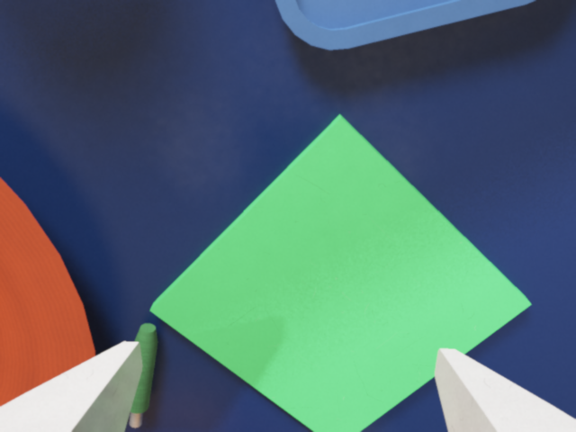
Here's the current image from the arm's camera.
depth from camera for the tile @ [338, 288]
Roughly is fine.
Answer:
0.20 m.
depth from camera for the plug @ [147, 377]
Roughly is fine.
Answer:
0.21 m.
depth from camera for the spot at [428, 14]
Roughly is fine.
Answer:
0.15 m.
